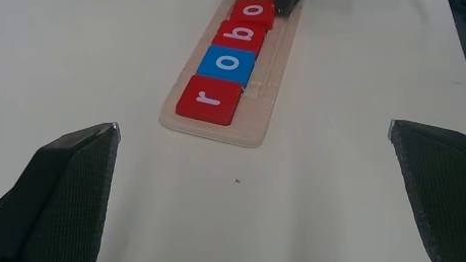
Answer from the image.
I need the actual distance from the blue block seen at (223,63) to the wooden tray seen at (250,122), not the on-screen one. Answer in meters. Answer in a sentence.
The Euclidean distance from the blue block seen at (223,63) to the wooden tray seen at (250,122) measures 0.051 m.
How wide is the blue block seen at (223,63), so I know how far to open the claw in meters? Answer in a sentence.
A grasp on the blue block seen at (223,63) requires a jaw opening of about 0.034 m.
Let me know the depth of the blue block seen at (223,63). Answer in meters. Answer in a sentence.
The distance from the camera to the blue block seen at (223,63) is 0.266 m.
